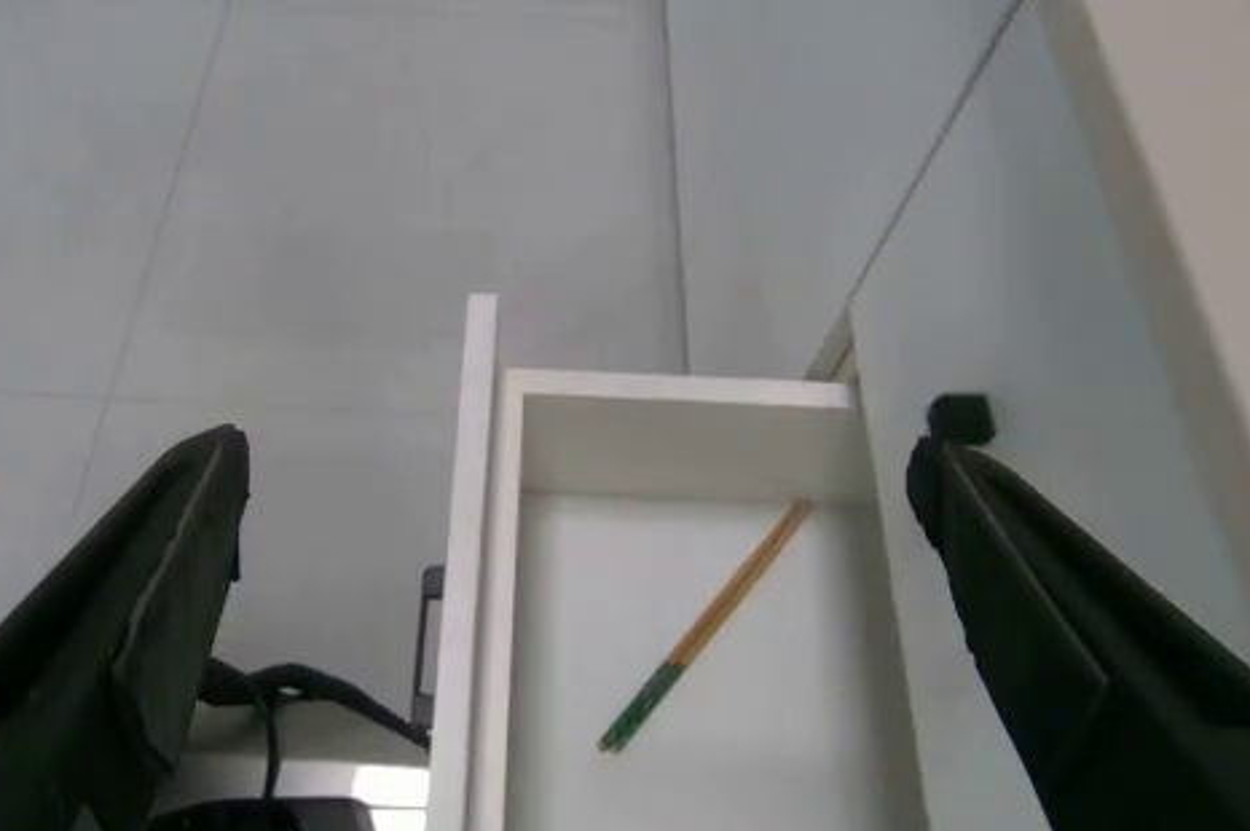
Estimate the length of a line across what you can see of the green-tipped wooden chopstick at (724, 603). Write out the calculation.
Physical size: about 23.5 cm
Endpoints: (603, 753), (808, 501)
Size in the image = sqrt((808 - 603)^2 + (753 - 501)^2) = 325 px
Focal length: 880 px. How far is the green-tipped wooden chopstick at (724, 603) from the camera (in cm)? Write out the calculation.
Distance = focal length * physical size / size in the image = 880 * 23.5 / 325 = 63.6 cm
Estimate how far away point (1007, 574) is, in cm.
10.2
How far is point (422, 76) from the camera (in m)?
1.422
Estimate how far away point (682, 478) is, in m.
0.621
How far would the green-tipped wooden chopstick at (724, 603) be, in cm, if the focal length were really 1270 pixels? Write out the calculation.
Distance = focal length * physical size / size in the image = 1270 * 23.5 / 325 = 91.8 cm
